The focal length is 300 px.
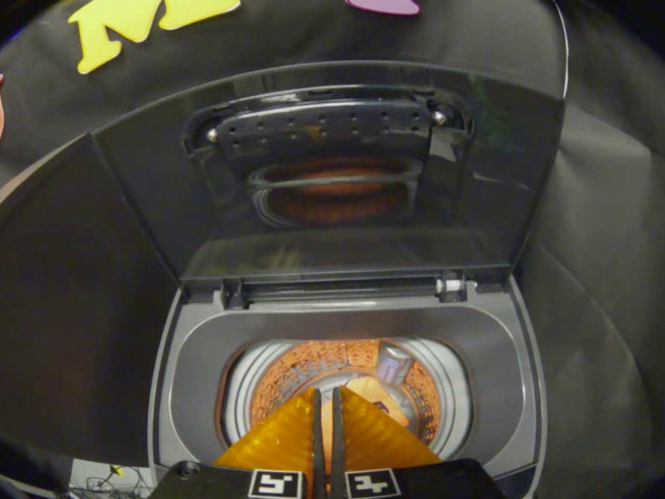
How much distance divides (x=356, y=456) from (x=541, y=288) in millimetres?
721

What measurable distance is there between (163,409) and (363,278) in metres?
0.244

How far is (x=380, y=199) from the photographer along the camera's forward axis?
8.72 inches

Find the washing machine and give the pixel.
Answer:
[196,371]

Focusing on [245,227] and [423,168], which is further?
[245,227]

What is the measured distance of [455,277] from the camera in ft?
0.910

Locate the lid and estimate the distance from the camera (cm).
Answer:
[332,173], 20.0 cm

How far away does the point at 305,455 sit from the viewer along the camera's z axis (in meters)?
0.073

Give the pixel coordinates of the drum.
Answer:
(304, 362)

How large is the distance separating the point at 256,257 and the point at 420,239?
0.493 ft

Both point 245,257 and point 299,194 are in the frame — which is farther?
point 245,257

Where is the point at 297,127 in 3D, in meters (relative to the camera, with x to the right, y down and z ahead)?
(-0.021, -0.087, 0.169)

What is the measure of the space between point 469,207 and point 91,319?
1.270 ft

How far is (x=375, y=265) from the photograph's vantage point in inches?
10.83

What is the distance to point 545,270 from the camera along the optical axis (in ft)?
1.846

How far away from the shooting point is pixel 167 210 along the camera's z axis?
0.768 ft

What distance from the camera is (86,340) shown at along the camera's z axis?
21.2cm

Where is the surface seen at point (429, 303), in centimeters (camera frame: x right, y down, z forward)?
(9.5, 5.8, 27.2)

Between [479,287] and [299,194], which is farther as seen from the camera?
[479,287]

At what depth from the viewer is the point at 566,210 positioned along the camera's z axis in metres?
0.464
